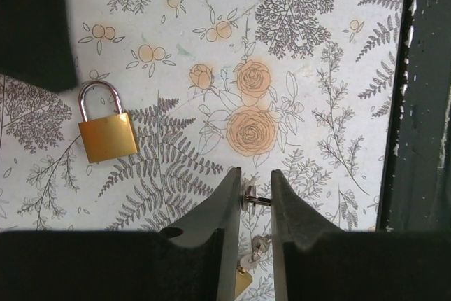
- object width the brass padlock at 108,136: 1.4 inches.
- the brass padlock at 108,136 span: 2.3 inches.
